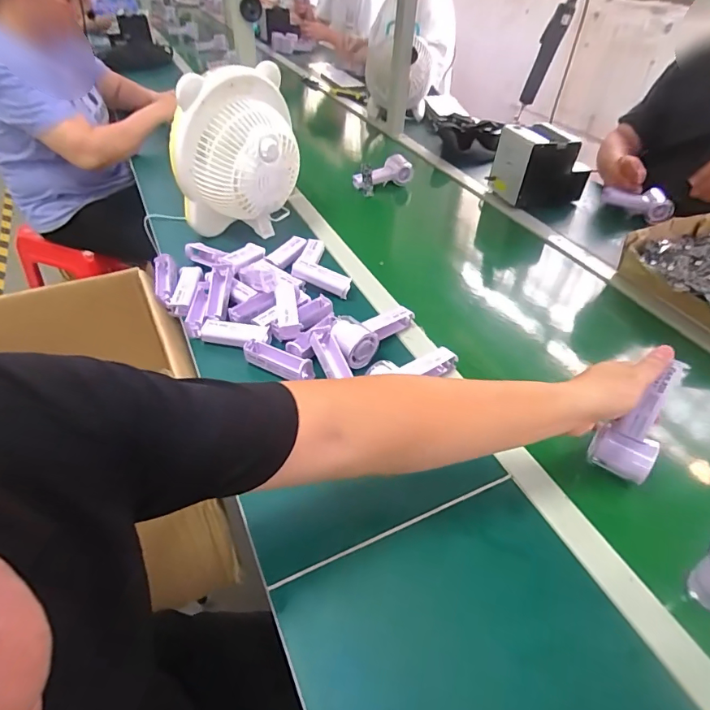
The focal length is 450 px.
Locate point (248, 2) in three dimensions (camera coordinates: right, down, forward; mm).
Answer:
(-241, -797, 1027)

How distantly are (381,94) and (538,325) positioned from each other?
5.725 ft

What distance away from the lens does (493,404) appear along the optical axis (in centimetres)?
43.3

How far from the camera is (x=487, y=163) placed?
1250 millimetres

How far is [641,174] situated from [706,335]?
18.34 inches

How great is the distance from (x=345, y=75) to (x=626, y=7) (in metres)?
1.257

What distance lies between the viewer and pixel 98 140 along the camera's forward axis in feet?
3.592

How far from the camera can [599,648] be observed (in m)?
0.402

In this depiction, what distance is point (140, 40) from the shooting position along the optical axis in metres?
2.108

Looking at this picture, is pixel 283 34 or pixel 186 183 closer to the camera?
pixel 186 183

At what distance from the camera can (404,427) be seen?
1.343 ft

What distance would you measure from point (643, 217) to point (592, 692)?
986 millimetres

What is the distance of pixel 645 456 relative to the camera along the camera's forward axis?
0.514 metres

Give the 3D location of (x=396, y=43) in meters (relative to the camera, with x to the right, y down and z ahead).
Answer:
(0.124, -0.926, 1.352)

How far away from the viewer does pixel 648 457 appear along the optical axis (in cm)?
51.4

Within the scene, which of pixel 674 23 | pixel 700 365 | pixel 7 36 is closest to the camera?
pixel 700 365

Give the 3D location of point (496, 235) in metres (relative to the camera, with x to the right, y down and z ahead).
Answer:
(0.365, -0.308, 1.170)

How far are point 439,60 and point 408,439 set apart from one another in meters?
1.807

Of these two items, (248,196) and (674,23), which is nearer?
(248,196)

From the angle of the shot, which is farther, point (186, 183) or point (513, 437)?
point (186, 183)

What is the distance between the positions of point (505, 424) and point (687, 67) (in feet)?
4.010

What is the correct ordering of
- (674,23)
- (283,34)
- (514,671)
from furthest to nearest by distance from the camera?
(283,34), (674,23), (514,671)

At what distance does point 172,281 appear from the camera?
0.782 m
